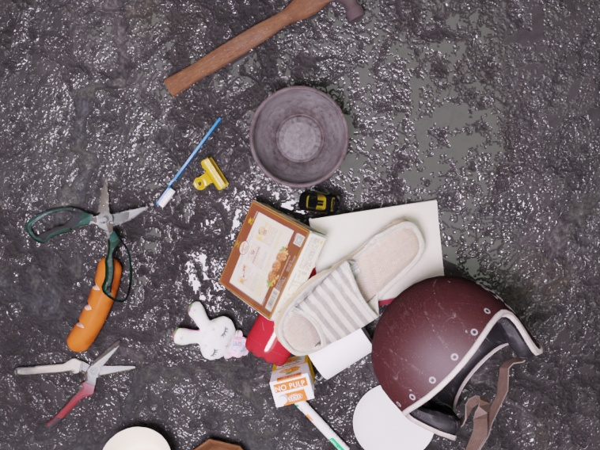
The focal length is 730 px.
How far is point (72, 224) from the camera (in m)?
1.118
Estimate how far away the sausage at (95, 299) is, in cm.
115.6
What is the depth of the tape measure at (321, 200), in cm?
110.7
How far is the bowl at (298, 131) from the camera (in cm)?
108.8
